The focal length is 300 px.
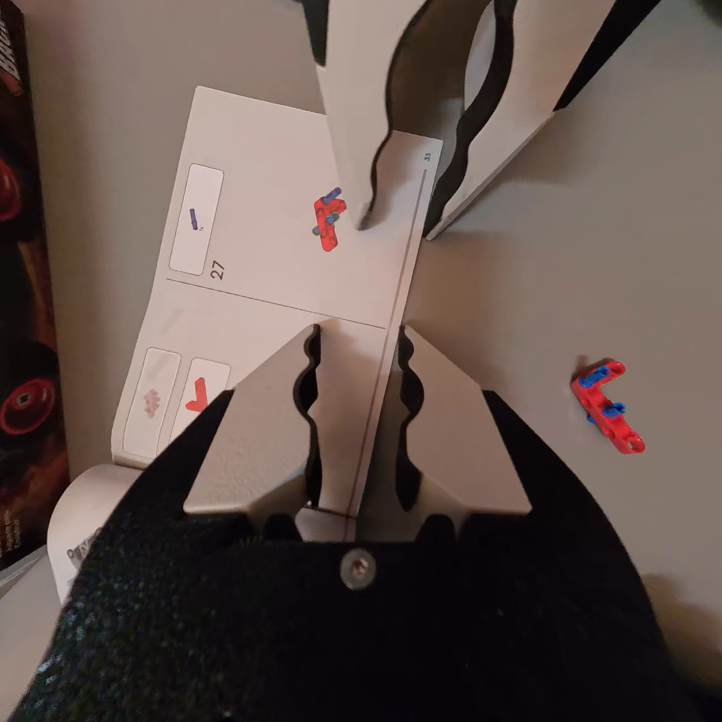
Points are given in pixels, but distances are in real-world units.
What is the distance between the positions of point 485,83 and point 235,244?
0.401 ft

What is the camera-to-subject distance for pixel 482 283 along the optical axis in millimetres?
155

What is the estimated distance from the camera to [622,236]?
6.07 inches

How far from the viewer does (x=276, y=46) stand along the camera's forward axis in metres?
0.153

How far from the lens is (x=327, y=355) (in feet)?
0.506

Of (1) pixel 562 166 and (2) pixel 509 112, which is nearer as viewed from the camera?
(2) pixel 509 112

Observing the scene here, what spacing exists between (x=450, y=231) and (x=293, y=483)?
0.464 ft

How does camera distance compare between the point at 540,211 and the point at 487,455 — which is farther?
the point at 540,211

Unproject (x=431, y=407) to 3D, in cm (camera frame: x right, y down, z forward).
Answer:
(2.0, 1.4, 8.8)

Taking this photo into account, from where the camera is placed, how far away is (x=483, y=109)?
0.100m

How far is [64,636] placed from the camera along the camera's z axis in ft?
0.148

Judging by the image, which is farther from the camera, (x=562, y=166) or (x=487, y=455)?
(x=562, y=166)

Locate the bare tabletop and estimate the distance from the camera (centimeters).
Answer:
[547,254], 15.5 centimeters

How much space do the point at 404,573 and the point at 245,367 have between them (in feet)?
0.415

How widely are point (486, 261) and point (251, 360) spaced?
13.0 cm

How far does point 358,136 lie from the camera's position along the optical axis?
103 mm

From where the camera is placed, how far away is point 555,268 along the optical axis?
0.508 ft

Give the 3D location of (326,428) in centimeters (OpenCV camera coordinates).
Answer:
(-1.8, 3.4, 15.4)
